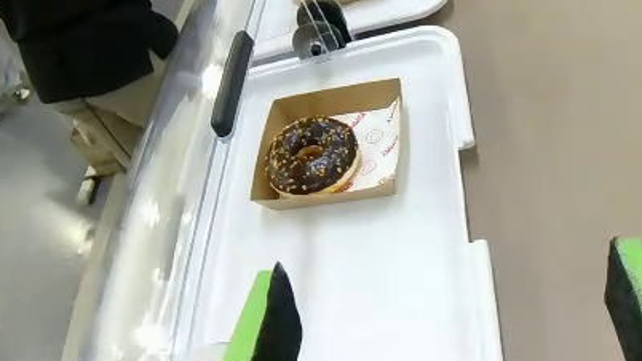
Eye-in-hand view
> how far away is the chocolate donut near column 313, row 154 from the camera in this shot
21.4 in.
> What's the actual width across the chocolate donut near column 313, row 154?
3.5 in.
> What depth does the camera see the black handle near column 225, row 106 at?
14.0 in.
